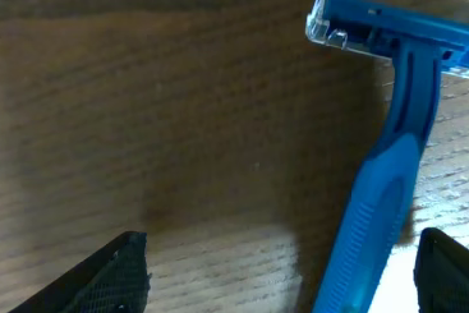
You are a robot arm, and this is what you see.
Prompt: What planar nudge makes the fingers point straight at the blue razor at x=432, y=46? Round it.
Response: Slide 3 cm to the right and 5 cm up.

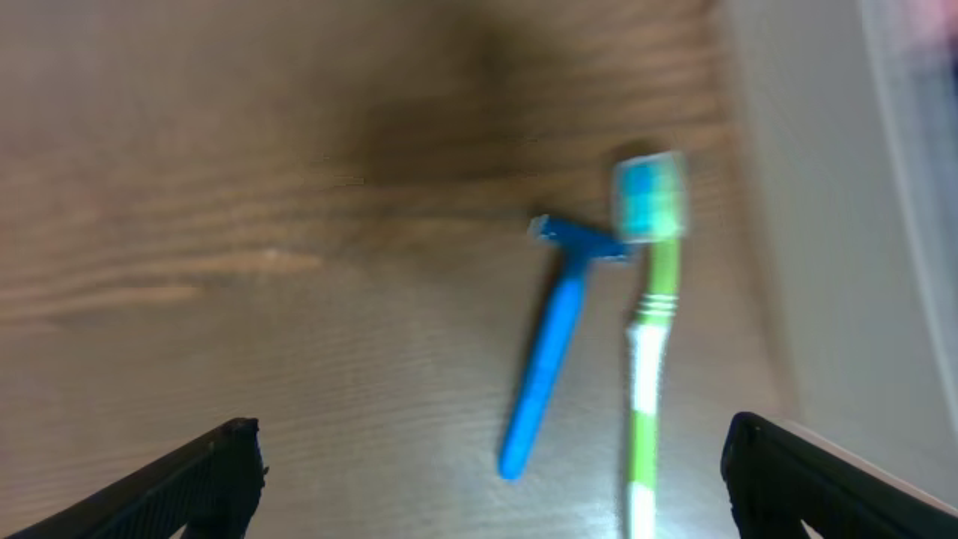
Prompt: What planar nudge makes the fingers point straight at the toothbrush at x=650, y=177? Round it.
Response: Slide 7 cm to the right and 2 cm up.

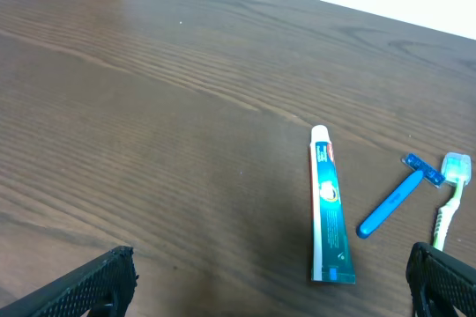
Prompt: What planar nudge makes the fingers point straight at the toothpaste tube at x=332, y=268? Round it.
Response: Slide 5 cm to the right and 9 cm down.

